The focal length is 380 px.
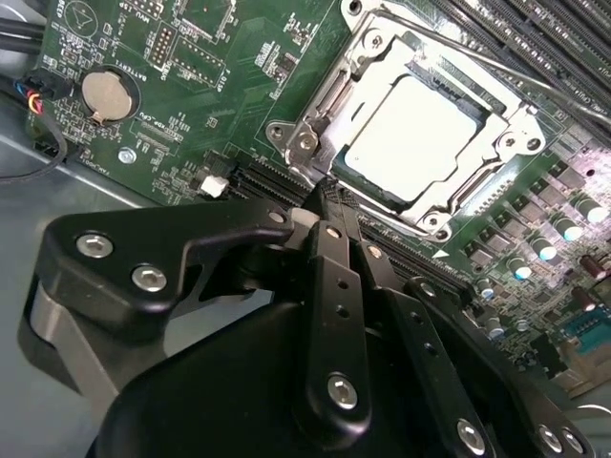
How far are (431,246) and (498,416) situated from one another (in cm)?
11.2

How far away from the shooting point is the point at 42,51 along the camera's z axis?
149 mm

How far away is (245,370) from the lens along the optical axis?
0.066 m

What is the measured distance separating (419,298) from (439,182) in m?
0.070

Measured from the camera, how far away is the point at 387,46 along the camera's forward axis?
0.137 metres

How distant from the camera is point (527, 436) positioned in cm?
7.6

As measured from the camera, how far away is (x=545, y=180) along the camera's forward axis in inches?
6.60

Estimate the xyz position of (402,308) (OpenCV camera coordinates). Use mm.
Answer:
(24, 20, 94)

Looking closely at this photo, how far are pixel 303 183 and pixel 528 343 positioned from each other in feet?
0.559

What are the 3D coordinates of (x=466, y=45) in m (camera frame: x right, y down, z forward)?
(0.061, -0.068, 0.140)

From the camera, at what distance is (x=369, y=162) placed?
15.9 cm

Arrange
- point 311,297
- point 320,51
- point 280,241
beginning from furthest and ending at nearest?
1. point 320,51
2. point 280,241
3. point 311,297

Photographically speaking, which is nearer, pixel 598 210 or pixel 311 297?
pixel 311 297

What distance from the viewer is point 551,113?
152mm

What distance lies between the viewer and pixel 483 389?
0.092 meters

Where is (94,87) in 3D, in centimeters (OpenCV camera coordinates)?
(-8.3, -5.6, 15.0)

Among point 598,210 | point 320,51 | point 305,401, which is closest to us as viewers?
point 305,401

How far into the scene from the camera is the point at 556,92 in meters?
0.145

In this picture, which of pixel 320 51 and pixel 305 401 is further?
pixel 320 51

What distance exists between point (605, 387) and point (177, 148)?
0.246 metres

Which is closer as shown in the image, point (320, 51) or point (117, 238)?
point (117, 238)

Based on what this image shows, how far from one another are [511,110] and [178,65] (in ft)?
0.441

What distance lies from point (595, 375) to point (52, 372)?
0.814 ft
